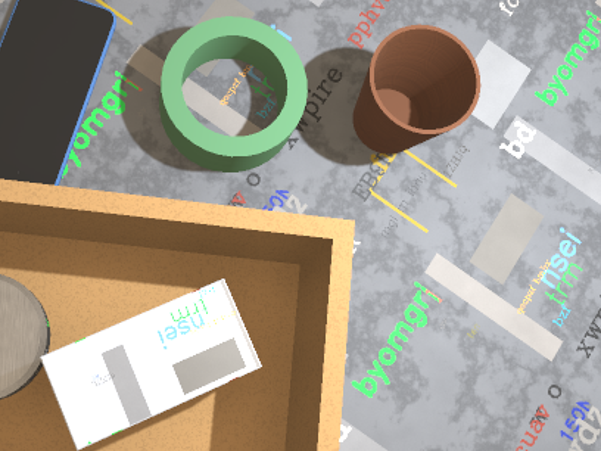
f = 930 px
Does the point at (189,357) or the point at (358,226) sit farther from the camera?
the point at (358,226)
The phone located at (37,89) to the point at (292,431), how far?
30.6 centimetres
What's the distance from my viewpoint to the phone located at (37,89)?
67.3 centimetres
